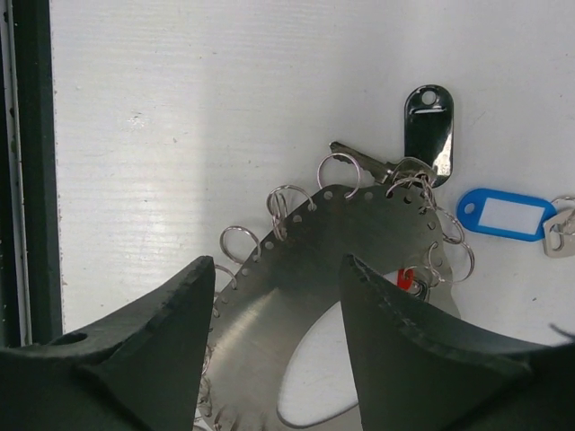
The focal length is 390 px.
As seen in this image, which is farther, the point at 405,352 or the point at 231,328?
the point at 231,328

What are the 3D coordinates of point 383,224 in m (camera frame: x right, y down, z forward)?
(0.047, 0.004, 0.194)

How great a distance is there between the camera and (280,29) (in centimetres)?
18.5

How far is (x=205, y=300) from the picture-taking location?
0.129 meters

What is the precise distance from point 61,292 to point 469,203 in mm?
223

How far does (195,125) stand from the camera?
195 mm

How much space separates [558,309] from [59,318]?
10.69 inches

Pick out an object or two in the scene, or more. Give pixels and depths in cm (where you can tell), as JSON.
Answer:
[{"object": "keyring", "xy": [306, 269]}, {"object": "blue-tagged key", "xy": [505, 215], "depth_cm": 19.4}, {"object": "black-tagged key", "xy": [428, 122], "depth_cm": 18.7}, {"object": "red-headed key", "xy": [405, 278]}]

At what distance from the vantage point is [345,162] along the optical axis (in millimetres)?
195

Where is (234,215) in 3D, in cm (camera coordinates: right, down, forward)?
(-2.7, 0.0, 20.2)

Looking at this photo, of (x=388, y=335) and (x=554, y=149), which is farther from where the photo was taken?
(x=554, y=149)

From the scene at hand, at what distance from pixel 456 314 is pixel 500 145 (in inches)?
3.49

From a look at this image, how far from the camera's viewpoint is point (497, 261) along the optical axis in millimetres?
200

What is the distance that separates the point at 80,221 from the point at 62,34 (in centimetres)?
9.5

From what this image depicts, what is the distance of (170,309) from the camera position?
92 mm

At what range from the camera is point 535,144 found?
0.189m

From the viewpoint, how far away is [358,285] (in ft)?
0.370

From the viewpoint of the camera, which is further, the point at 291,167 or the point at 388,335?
the point at 291,167
